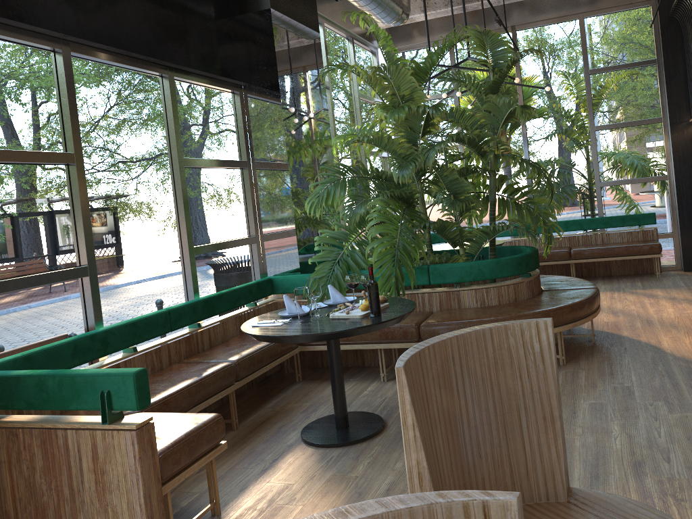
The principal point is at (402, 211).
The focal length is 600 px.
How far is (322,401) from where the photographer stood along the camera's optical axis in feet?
14.6

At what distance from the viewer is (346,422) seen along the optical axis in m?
3.79

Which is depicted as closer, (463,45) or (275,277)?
(275,277)

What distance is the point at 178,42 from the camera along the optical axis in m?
4.62

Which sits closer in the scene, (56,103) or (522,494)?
(522,494)

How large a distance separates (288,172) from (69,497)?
11.0 ft

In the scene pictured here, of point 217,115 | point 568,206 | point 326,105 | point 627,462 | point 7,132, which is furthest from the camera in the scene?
point 568,206

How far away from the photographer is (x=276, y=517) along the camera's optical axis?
2821mm

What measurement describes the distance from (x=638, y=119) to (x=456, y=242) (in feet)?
14.5

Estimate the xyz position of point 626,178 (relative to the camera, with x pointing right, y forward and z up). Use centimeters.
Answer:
(320, 860, 47)

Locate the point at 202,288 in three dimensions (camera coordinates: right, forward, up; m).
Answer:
(-1.62, 4.83, -0.62)

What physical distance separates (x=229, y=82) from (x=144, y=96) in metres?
1.07

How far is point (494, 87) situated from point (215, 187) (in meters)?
2.64

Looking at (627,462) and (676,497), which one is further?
(627,462)

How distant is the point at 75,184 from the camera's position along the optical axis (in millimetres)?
3703

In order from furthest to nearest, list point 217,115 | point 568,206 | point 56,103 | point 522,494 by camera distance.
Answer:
point 568,206 → point 217,115 → point 56,103 → point 522,494

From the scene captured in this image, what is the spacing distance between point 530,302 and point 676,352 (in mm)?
1171

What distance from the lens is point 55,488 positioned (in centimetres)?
257

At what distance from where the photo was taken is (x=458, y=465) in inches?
50.5

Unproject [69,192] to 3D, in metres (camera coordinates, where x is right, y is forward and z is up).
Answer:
(-2.06, 3.70, 0.12)

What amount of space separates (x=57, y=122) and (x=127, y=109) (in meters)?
0.62

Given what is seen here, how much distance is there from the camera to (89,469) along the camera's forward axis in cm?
250

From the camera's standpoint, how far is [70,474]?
2538mm
